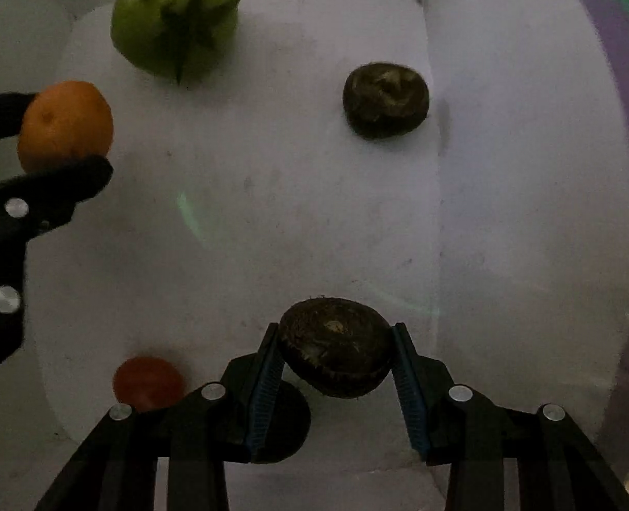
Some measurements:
Does the camera see the point at (564, 76) from a shorter distance than the point at (349, 30)? Return a boolean. True
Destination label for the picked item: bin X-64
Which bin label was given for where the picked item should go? The picked item should go to bin X-64.
Less than 81 mm between the lens and the point at (488, 245)? Return a boolean. False
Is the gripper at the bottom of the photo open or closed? Closed around a dark brown item
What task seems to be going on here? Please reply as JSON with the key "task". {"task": "picking up fruit-like items from a white container"}
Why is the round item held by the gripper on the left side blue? It isn't blue; the round item held on the left is orange.
Camera-to-point at (140, 237) range? 145 mm
If you measured from the camera, would the point at (172, 326) or the dark brown fruit seen at (337, 346) be closer? The dark brown fruit seen at (337, 346)
